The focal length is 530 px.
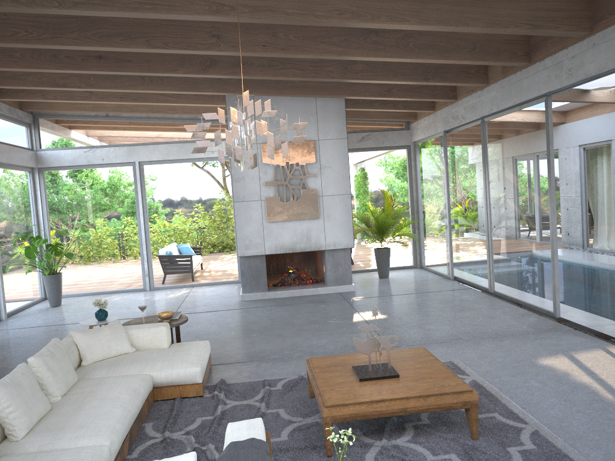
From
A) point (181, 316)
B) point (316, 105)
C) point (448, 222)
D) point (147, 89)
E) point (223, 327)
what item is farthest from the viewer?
point (448, 222)

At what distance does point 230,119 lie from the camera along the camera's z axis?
9.03 m

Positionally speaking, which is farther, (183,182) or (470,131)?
(183,182)

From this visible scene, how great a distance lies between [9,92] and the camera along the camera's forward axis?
9.09 metres

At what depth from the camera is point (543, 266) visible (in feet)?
22.4

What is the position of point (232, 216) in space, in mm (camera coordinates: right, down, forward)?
(-1580, -298, 11253)

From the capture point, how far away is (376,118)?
1087 centimetres

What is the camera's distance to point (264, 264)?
9357 mm

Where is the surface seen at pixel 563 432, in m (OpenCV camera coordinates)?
(1.73, 1.37, 3.61)

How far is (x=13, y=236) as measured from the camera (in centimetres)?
971

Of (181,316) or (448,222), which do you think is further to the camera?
(448,222)

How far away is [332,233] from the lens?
9318mm

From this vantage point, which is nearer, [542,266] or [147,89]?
[542,266]

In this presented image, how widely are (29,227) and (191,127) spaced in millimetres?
8308

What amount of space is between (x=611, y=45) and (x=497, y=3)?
114cm

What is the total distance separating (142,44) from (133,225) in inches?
225

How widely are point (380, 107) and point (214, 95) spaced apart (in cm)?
300

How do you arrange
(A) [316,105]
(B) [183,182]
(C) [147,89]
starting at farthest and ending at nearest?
1. (B) [183,182]
2. (A) [316,105]
3. (C) [147,89]

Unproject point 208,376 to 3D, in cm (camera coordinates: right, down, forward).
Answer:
(-97, 143, 522)

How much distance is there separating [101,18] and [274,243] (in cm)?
453

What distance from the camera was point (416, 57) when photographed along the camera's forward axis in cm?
631

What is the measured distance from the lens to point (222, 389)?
4.86 meters

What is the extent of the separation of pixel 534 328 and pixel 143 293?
7523mm
